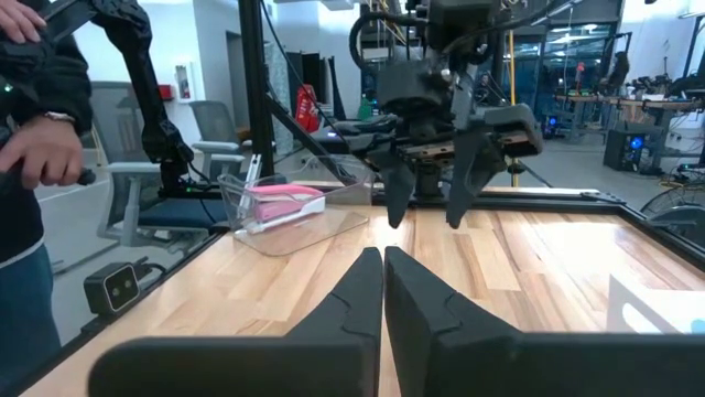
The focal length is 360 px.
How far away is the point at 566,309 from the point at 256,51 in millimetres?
678

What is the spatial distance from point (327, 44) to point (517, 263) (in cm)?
492.9

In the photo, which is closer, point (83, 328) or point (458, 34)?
point (458, 34)

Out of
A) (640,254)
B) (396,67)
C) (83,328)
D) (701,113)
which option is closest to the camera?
(396,67)

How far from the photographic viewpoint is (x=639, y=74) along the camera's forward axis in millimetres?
4495

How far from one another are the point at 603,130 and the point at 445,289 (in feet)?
19.407

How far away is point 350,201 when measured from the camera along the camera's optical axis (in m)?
0.758

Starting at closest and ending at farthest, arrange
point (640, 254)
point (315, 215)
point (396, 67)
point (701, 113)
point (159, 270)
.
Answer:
point (396, 67) → point (159, 270) → point (640, 254) → point (315, 215) → point (701, 113)

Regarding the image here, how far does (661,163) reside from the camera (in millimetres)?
4153

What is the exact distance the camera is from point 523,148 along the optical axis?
0.309 m

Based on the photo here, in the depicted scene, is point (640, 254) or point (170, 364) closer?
point (170, 364)

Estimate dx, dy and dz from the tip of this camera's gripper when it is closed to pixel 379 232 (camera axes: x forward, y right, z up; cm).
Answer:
(53.0, 4.4, -3.6)

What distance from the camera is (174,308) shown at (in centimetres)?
42.4

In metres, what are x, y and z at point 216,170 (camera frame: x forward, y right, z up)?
(2.133, -0.794, 0.187)

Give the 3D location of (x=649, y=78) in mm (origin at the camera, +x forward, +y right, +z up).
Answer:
(4475, 3801, 1553)

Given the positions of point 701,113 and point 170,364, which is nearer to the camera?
point 170,364

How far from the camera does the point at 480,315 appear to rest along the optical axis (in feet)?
0.212

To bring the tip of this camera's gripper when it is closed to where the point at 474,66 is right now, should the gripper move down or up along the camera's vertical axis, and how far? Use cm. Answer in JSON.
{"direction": "up", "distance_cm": 15.2}

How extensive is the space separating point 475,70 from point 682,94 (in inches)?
214.80

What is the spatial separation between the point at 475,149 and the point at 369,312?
0.864 ft

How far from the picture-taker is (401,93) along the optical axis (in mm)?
302

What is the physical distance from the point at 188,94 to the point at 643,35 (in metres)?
5.966

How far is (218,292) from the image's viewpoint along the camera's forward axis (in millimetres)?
458

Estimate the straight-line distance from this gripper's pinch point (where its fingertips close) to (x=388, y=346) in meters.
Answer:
0.280

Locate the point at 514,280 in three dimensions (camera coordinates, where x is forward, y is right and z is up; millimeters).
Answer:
(472, 220, -105)

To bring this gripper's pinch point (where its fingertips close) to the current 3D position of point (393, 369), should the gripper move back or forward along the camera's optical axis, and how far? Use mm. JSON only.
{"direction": "forward", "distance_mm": 219}

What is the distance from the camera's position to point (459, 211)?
30.2 cm
